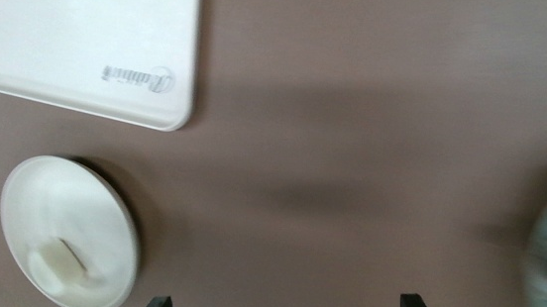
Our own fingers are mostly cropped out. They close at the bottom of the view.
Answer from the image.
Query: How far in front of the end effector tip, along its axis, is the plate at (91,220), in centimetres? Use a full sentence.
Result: To be level with the plate at (91,220), the gripper must still advance 29.1cm.
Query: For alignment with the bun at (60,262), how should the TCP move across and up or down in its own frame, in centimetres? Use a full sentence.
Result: To line the gripper up with the bun at (60,262) in its own frame, it should move 30.3cm to the left and 10.3cm down.
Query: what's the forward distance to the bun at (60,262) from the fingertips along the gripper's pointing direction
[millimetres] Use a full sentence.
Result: The along-axis distance from the fingertips to the bun at (60,262) works out to 306mm.
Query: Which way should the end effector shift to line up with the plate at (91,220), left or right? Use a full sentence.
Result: Aligning the TCP with the plate at (91,220) requires a shift to the left.
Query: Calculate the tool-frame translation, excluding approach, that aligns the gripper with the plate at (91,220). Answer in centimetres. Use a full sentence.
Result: The alignment correction needed for the plate at (91,220) in the end effector's frame is 25.1cm to the left and 4.4cm down.
